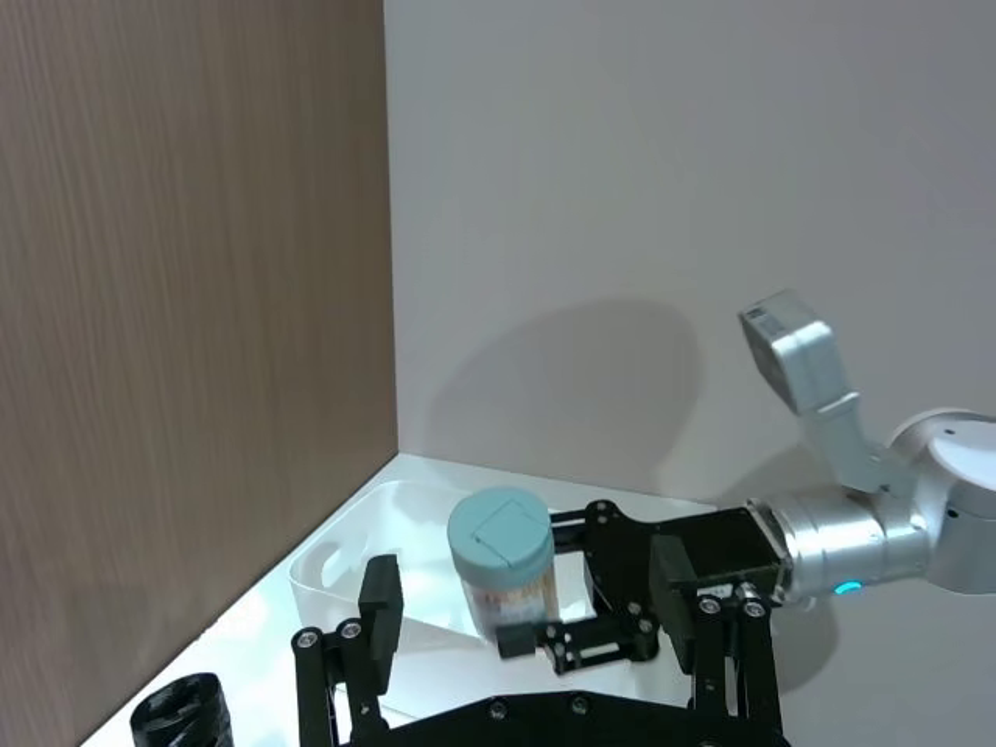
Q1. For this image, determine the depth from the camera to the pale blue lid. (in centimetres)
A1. Around 29.5 cm

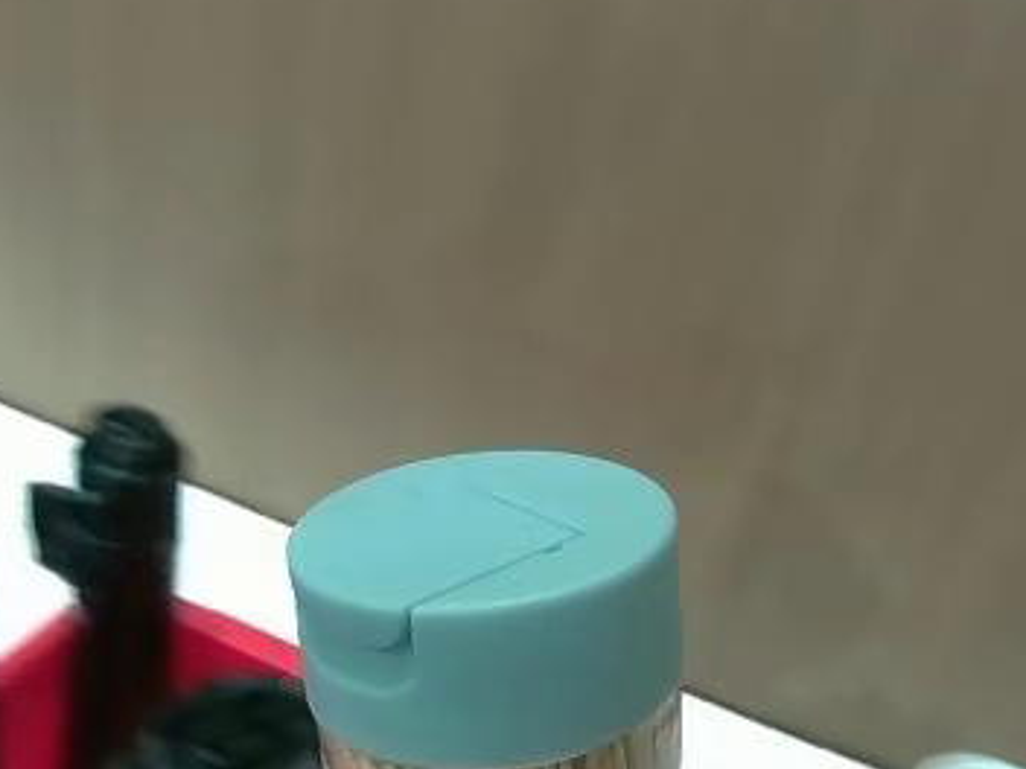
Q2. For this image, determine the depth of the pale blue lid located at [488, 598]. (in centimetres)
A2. Around 11.3 cm

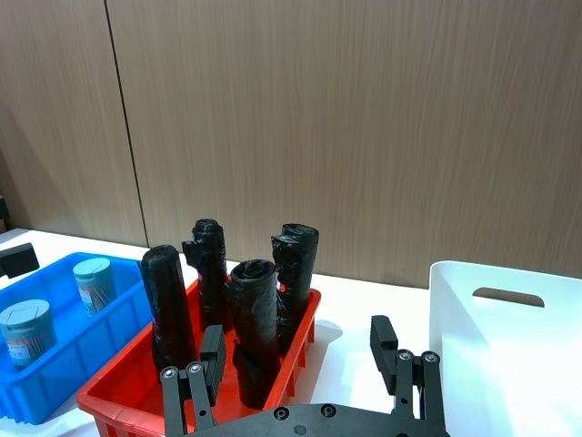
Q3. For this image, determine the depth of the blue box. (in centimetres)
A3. Around 36.3 cm

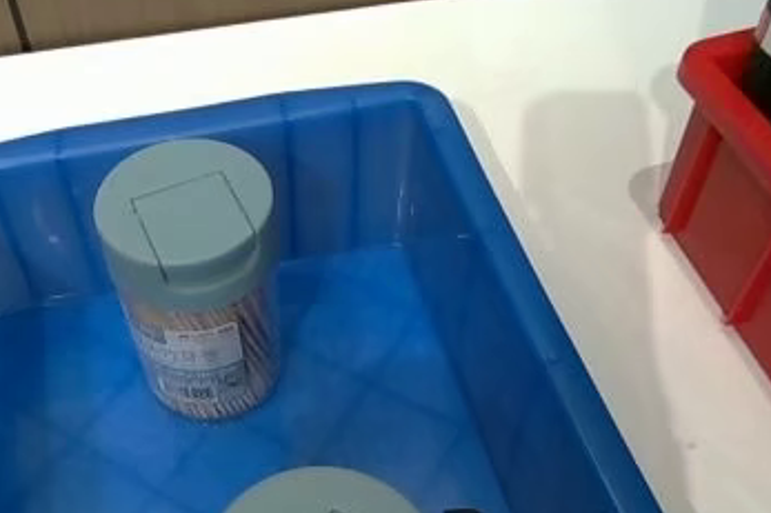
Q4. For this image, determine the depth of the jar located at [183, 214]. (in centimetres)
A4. Around 21.8 cm

